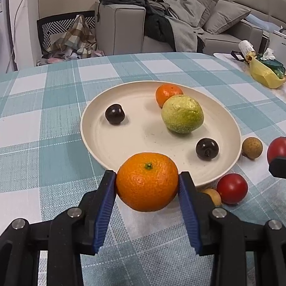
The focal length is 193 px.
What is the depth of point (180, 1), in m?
1.419
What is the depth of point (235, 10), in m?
1.397
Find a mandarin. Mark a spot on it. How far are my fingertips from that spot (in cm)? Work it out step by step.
Where the fingertips would meet: pixel (146, 176), depth ≈ 13.1 cm
Mandarin: pixel (146, 182), depth ≈ 11.5 cm
Ahead = object depth - fingertip depth = 11.5 - 13.1 = -1.6 cm
Right of the fingertips ≈ 0.0 cm
Down from the fingertips ≈ -0.1 cm
Total distance = √(ahead² + right² + down²) = √((-1.6)² + 0.0² + (-0.1)²) = 1.6 cm
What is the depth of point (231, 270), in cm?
4.5
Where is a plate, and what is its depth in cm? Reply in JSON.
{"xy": [102, 149], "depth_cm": 23.7}
